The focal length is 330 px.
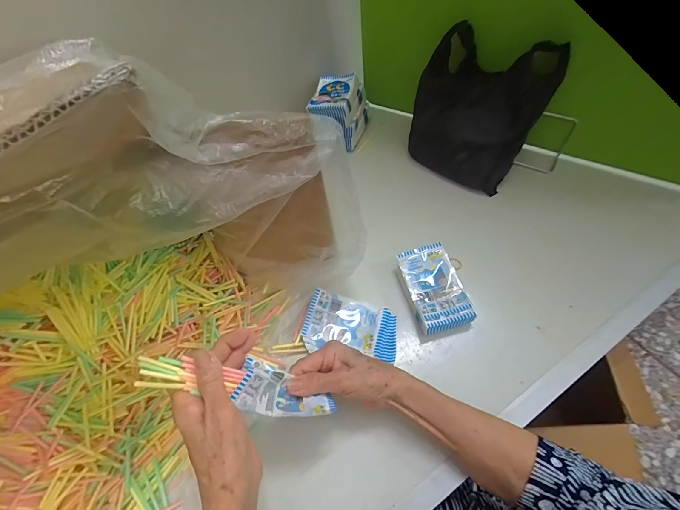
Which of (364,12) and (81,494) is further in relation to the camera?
(364,12)

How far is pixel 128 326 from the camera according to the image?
430 millimetres

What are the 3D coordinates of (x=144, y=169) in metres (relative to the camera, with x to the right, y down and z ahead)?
(-0.148, -0.064, 0.252)

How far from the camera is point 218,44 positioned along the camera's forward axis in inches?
25.82

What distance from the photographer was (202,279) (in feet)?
1.554

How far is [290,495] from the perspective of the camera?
0.364 metres

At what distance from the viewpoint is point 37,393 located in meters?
0.381

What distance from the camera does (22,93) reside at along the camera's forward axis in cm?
15.7

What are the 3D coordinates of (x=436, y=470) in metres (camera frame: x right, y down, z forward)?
(0.103, 0.230, 0.356)

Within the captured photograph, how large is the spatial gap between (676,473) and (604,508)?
0.947 m

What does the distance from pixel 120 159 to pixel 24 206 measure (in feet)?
0.217

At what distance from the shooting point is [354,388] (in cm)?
33.2

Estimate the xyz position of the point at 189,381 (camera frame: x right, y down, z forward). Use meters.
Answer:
(-0.129, 0.108, 0.285)

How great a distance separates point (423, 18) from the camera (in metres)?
0.561

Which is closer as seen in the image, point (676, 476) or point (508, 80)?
point (508, 80)

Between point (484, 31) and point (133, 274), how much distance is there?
611 millimetres

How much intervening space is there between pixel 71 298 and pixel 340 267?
0.335 metres

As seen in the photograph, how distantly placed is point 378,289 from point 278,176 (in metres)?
0.247

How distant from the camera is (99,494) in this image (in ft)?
1.179

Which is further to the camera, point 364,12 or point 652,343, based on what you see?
point 652,343

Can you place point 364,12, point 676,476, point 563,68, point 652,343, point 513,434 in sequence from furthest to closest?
point 652,343 → point 676,476 → point 364,12 → point 563,68 → point 513,434

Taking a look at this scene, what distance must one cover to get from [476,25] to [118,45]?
2.135ft

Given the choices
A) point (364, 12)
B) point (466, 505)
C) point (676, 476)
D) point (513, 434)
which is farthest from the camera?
point (676, 476)
